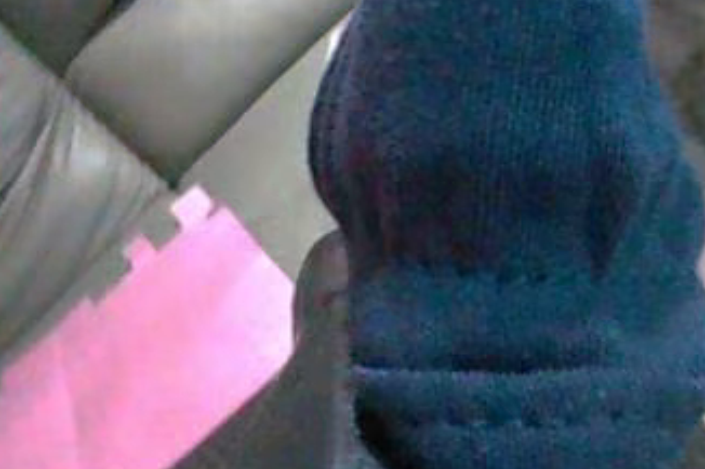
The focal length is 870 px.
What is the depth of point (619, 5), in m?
0.066
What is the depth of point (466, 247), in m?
0.062
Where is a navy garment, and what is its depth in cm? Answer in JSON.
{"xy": [509, 189], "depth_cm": 6.0}
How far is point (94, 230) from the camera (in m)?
1.235
